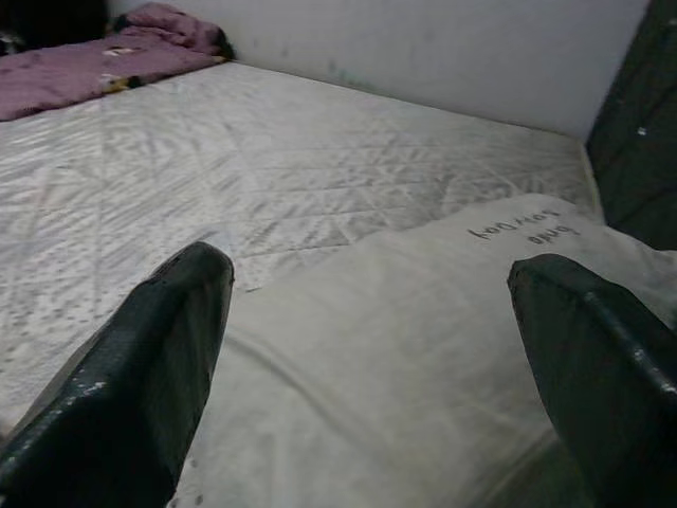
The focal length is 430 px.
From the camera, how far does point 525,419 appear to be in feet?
1.063

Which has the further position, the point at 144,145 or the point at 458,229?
the point at 144,145

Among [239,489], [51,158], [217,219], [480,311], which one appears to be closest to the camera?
[239,489]

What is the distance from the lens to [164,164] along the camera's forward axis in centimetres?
88.8

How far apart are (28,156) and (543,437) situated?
3.291 ft

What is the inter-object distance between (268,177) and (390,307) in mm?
579

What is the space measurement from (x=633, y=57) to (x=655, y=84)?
264mm

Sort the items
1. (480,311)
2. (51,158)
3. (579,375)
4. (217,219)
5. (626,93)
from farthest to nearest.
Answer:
(626,93), (51,158), (217,219), (480,311), (579,375)

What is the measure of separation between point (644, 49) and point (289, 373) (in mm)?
1134

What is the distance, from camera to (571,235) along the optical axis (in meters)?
0.499

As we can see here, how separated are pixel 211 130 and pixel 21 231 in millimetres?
502

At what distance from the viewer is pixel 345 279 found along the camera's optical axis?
1.406 ft

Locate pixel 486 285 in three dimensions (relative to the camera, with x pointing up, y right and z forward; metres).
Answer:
(-0.034, 0.140, 0.409)

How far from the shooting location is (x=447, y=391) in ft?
1.059

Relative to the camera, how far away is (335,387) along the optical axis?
12.66 inches

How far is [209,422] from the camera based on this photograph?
0.348 meters

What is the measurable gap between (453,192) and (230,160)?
1.601 ft

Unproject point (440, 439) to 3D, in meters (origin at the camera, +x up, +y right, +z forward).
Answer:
(-0.130, 0.070, 0.295)

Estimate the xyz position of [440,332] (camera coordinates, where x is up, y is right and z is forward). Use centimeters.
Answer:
(-6.9, 8.5, 36.0)

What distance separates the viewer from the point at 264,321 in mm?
392

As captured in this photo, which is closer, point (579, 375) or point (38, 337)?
point (579, 375)

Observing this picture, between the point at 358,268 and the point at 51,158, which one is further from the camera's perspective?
the point at 51,158

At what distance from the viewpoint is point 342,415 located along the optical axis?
30.6cm
